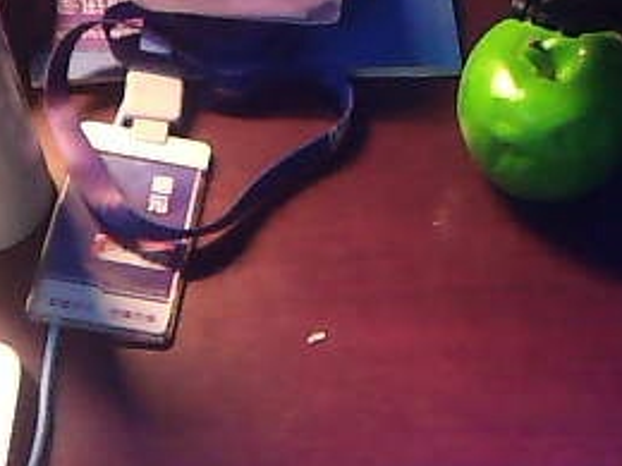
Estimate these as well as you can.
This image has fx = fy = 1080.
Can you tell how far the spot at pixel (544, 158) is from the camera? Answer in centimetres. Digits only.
46.8
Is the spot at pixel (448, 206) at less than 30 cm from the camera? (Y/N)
N
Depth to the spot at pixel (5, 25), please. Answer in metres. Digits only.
0.525
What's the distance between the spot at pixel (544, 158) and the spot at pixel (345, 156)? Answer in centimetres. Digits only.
10.0
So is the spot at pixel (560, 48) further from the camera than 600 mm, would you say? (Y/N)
N
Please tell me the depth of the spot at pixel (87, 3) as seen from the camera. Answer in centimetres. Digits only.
55.7
